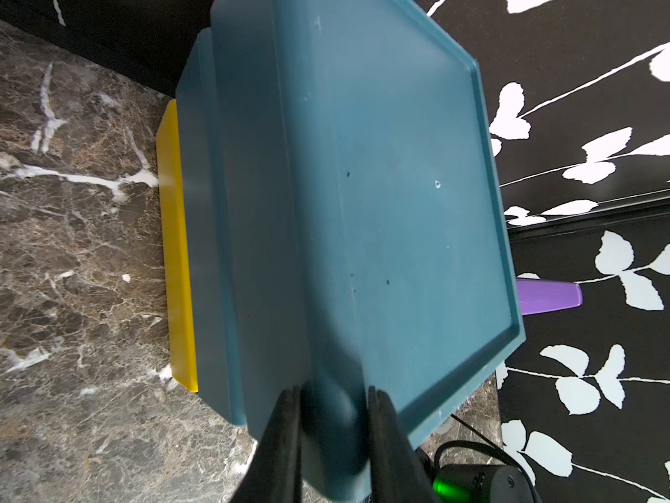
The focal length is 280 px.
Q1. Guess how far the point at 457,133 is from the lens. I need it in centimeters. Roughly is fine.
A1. 18 cm

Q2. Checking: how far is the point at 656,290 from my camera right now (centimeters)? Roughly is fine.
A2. 56 cm

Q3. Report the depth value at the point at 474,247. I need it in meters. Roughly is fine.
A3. 0.18 m

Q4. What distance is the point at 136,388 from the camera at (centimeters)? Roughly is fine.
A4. 24 cm

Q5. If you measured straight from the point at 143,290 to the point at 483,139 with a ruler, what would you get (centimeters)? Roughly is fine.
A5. 30 cm

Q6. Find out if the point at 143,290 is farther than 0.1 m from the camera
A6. Yes

